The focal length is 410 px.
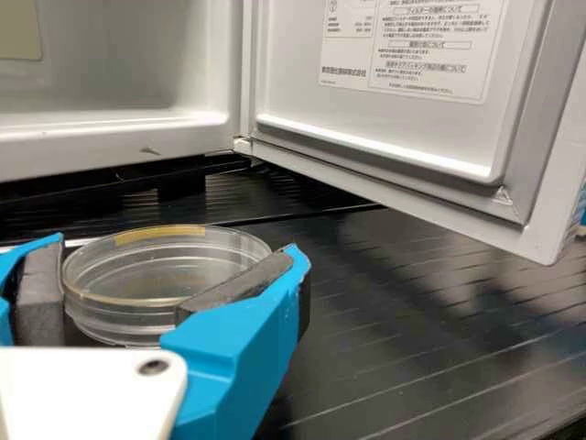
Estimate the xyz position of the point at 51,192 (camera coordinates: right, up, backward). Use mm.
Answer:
(-192, 19, -334)

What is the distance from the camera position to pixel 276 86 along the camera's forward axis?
0.40m

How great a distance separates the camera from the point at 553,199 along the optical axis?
0.22 meters

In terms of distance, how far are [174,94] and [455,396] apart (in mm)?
448

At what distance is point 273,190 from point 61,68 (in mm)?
349

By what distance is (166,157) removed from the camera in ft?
1.34

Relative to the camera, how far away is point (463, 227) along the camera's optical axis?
0.874 ft

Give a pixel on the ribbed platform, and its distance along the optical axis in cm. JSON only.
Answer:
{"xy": [439, 312], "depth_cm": 24.9}

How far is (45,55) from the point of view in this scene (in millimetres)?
537

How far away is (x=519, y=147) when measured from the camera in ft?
0.75

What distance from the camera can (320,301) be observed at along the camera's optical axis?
252 millimetres

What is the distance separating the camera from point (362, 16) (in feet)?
0.97

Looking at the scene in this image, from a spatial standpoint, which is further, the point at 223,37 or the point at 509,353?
the point at 223,37

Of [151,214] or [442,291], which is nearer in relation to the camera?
[442,291]

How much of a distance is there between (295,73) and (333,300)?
0.701ft

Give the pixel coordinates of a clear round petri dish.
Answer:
(137,252)

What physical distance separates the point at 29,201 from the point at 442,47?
0.32m

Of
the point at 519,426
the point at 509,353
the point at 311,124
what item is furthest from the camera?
the point at 311,124

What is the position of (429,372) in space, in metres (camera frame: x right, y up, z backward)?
(0.068, -0.076, -0.200)
